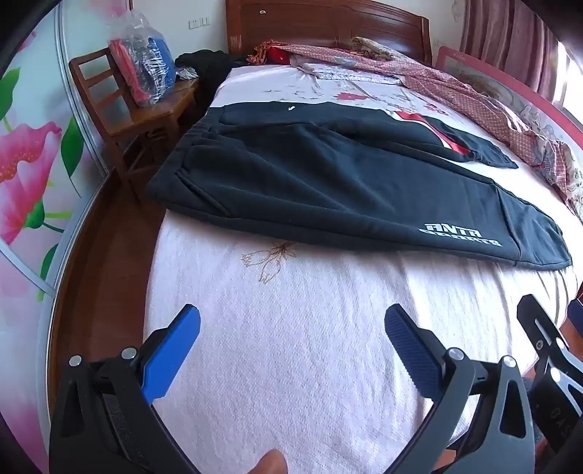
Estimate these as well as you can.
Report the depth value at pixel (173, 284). 19.0 cm
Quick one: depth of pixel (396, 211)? 23.9 cm
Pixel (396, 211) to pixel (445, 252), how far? 7.5 cm
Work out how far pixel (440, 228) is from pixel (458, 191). 12.6 cm
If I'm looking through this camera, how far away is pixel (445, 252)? 19.4 cm
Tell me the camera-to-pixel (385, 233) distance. 19.8 cm
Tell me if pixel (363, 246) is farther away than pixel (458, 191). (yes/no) No
